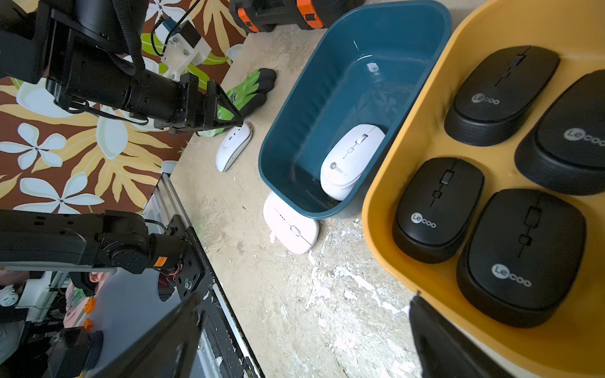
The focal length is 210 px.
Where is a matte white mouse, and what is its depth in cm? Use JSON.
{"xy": [349, 156], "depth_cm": 25.6}
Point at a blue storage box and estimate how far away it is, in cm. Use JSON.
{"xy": [364, 75], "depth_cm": 31.2}
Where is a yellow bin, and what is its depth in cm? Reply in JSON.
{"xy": [545, 20], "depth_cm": 17.9}
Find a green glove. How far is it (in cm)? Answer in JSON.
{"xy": [246, 96], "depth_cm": 45.9}
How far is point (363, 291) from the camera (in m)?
0.235
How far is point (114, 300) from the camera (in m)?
0.587
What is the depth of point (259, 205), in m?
0.372
